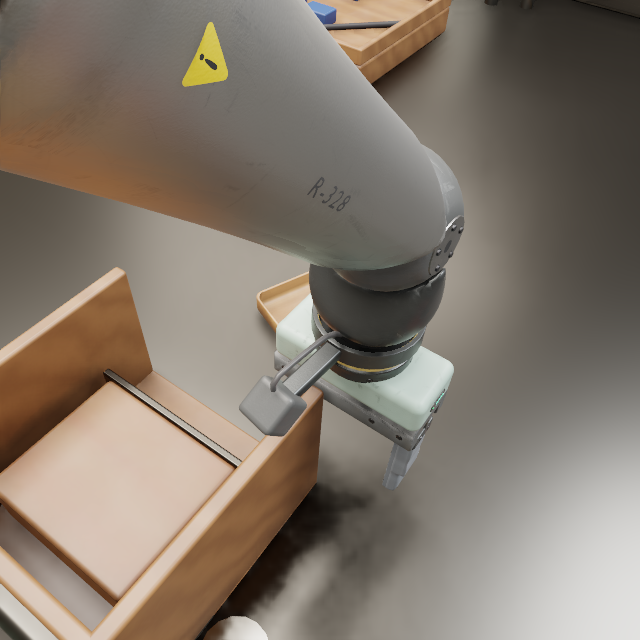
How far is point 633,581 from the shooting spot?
451 mm

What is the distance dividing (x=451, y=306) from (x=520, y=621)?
1.011 ft

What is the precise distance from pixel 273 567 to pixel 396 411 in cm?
17.4

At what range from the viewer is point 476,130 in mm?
869

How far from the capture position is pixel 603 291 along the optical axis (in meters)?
0.657

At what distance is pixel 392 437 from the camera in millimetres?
386

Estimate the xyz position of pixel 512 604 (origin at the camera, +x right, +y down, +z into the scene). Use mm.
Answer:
(141, 208, 436)

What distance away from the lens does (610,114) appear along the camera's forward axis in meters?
0.916

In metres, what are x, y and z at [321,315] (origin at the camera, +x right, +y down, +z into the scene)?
(0.001, -0.003, 0.342)

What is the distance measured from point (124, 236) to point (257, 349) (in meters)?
0.229

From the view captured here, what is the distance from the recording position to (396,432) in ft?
1.244

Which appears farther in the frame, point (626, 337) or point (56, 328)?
point (626, 337)

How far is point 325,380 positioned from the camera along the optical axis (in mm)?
391

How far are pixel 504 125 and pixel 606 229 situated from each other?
0.805 ft

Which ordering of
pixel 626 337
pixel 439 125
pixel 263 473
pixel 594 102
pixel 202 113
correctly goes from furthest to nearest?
1. pixel 594 102
2. pixel 439 125
3. pixel 626 337
4. pixel 263 473
5. pixel 202 113

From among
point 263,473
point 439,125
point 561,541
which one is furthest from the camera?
point 439,125

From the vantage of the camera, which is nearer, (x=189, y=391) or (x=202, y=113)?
(x=202, y=113)

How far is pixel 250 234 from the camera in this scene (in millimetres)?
180

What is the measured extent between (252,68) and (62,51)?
43 mm

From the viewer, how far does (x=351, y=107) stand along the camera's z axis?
164mm

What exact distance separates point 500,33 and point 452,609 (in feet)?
3.340

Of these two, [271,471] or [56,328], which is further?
[56,328]

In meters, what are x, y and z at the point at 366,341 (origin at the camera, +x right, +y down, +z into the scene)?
(0.026, 0.012, 0.330)
